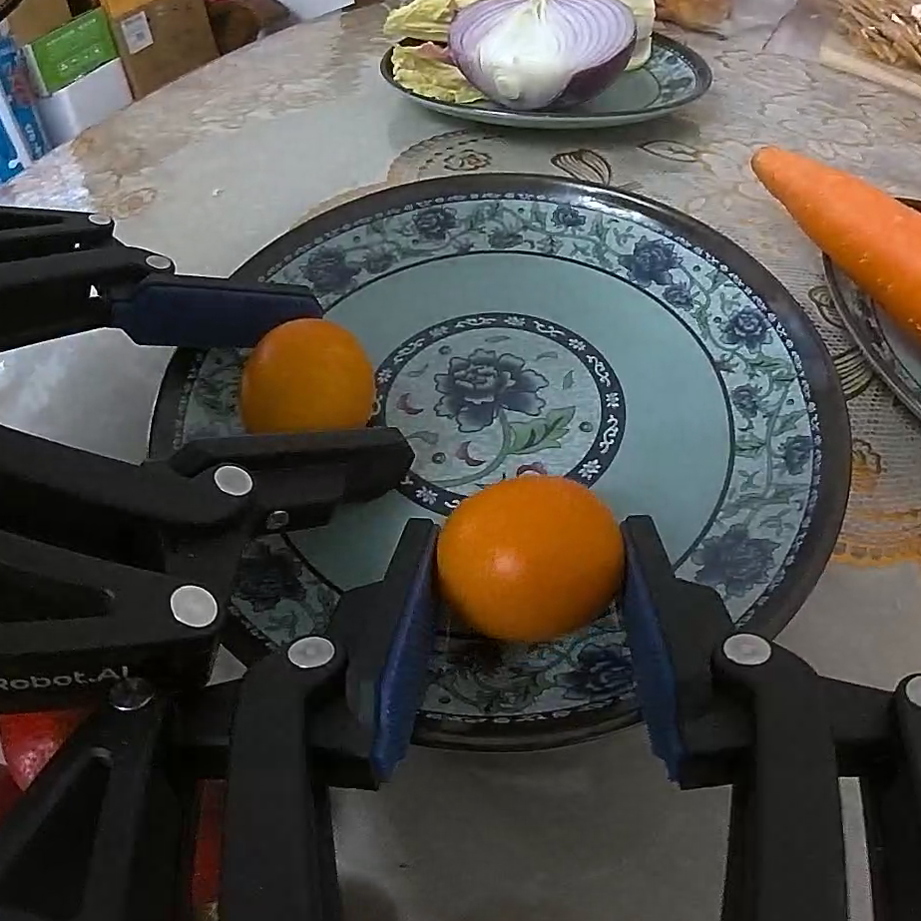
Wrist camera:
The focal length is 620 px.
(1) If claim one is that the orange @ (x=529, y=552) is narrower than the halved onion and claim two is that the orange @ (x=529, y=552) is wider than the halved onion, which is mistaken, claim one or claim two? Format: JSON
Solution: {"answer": "claim two"}
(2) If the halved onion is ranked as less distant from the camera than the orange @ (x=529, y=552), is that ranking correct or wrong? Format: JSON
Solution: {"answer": "wrong"}
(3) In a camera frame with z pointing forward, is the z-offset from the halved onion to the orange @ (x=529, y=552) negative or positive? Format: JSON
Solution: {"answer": "negative"}
